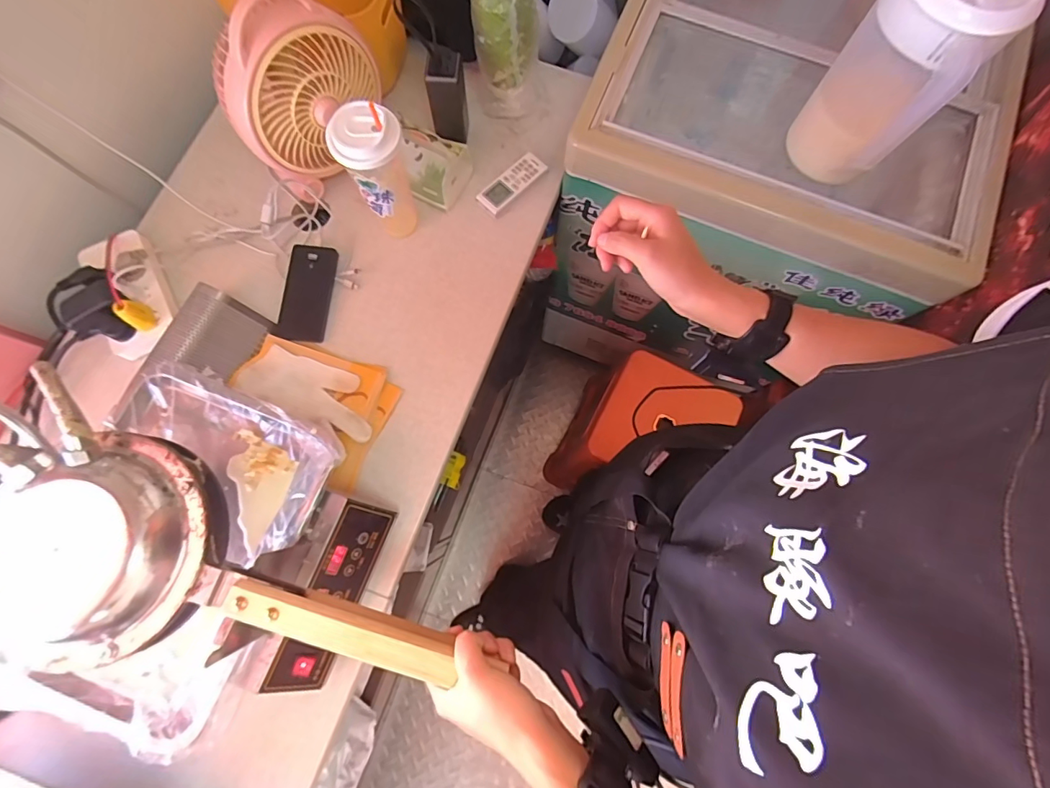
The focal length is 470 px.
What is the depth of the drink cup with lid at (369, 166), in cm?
64.8
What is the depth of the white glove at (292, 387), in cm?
66.4
